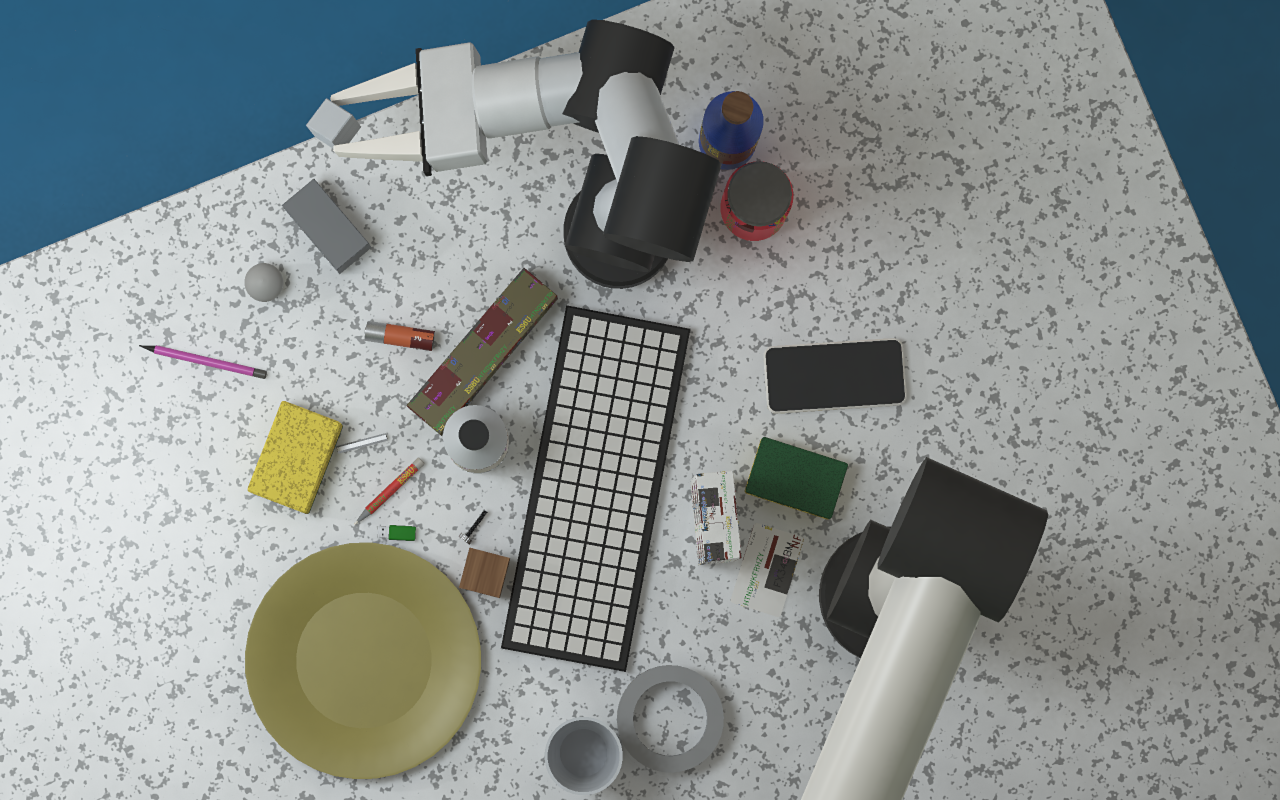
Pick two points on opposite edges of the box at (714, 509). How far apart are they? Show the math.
Physical span ≈ 8.9 cm
Edge pixels: (711, 472), (720, 562)
Span in pixels = √((720 - 711)² + (562 - 472)²) = 90 px
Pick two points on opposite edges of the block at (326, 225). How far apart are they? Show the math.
Physical span ≈ 9.1 cm
Edge pixels: (298, 192), (355, 260)
Span in pixels = √((355 - 298)² + (260 - 192)²) = 89 px
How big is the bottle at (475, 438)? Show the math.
Physical span ≈ 6.7 cm
Edge pixels: (461, 409), (491, 469)
Span in pixels = √((491 - 461)² + (469 - 409)²) = 67 px
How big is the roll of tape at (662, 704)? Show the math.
Physical span ≈ 10.8 cm
Edge pixels: (646, 671), (694, 766)
Span in pixels = √((694 - 646)² + (766 - 671)²) = 106 px
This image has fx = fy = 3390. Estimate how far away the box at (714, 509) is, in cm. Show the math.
Depth = focal length · physical span / span in pixels = 3390 · 8.9 / 90 = 335.2 cm
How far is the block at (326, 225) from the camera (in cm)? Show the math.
Depth = focal length · physical span / span in pixels = 3390 · 9.1 / 89 = 346.6 cm
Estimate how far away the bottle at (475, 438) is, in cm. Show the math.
Depth = focal length · physical span / span in pixels = 3390 · 6.7 / 67 = 339.0 cm
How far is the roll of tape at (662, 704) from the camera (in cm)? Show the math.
Depth = focal length · physical span / span in pixels = 3390 · 10.8 / 106 = 345.4 cm
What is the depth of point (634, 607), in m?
3.461
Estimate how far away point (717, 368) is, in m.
3.493
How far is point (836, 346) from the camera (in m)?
3.489
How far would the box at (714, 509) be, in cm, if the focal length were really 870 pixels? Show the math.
Depth = focal length · physical span / span in pixels = 870 · 8.9 / 90 = 86.0 cm
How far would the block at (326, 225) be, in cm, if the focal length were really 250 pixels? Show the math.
Depth = focal length · physical span / span in pixels = 250 · 9.1 / 89 = 25.6 cm
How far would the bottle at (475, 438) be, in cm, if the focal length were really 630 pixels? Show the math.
Depth = focal length · physical span / span in pixels = 630 · 6.7 / 67 = 63.0 cm
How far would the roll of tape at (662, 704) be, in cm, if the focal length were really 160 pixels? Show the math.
Depth = focal length · physical span / span in pixels = 160 · 10.8 / 106 = 16.3 cm
